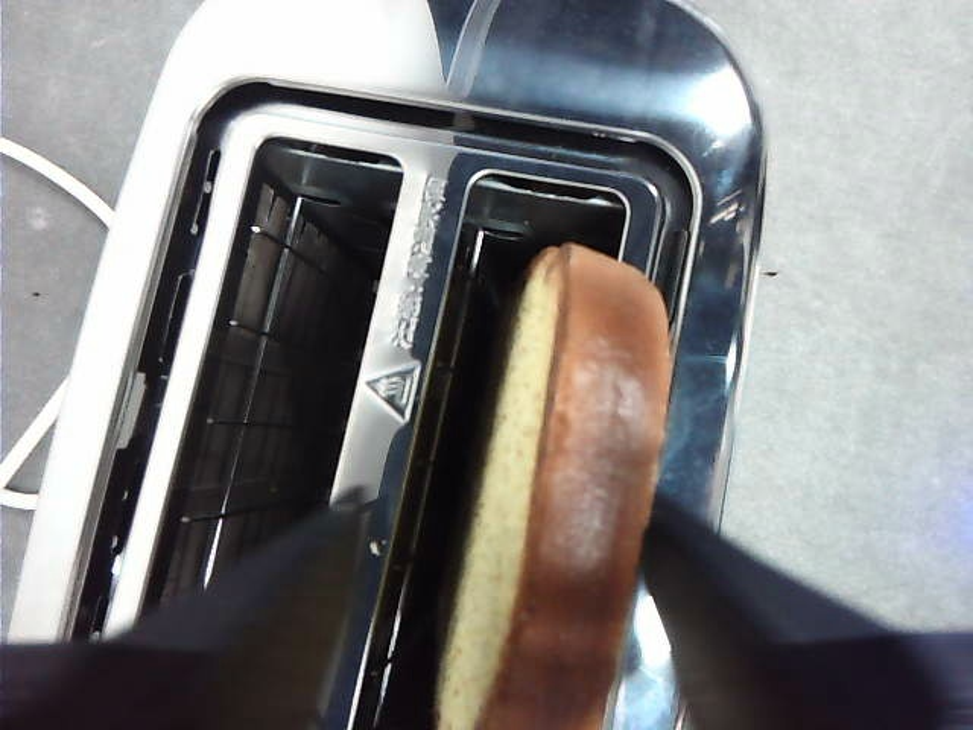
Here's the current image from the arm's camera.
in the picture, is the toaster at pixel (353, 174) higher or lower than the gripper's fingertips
Higher.
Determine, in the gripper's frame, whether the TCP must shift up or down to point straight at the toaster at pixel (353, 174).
Up.
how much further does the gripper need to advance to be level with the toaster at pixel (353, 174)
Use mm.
About 77 mm.
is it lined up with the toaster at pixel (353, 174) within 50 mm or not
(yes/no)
no
